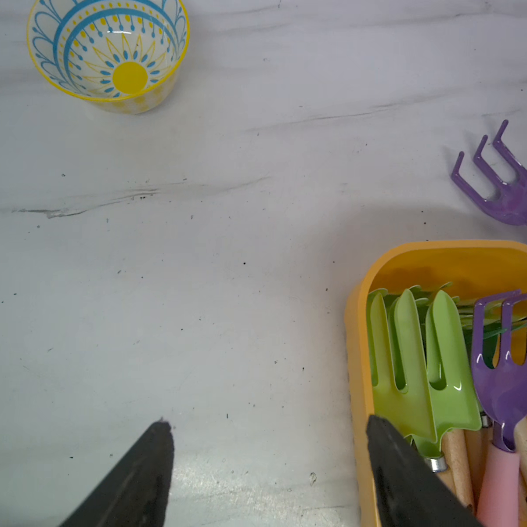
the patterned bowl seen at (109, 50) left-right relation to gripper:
Left
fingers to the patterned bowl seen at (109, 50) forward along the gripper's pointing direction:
0.28 m
